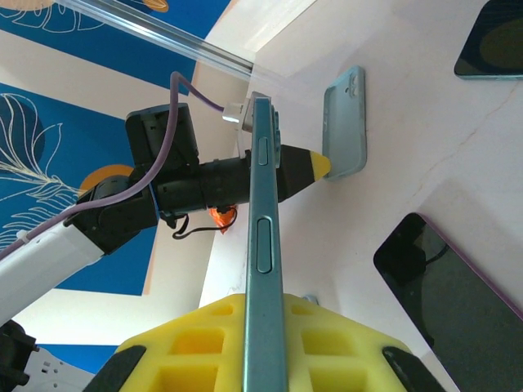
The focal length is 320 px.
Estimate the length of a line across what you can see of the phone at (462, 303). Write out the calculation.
True size ≈ 6.9 cm
Edges: (421, 333), (491, 284)
Size in the image = √((491 - 421)² + (333 - 284)²) = 85 px
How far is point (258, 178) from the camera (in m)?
0.101
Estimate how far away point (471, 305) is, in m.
0.235
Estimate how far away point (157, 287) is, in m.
0.812
